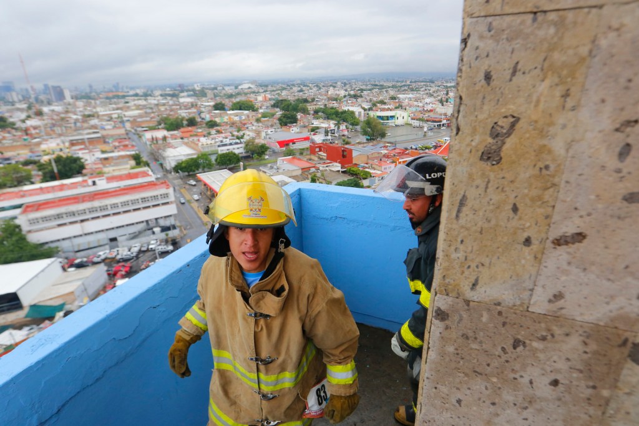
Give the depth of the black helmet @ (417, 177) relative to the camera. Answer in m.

Measured from the camera, the black helmet @ (417, 177) is 1.733 metres away.

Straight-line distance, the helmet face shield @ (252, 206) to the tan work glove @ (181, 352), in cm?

Measured point to point, the helmet face shield @ (252, 206) and the tan work glove @ (181, 352) are 70.9 centimetres apart.

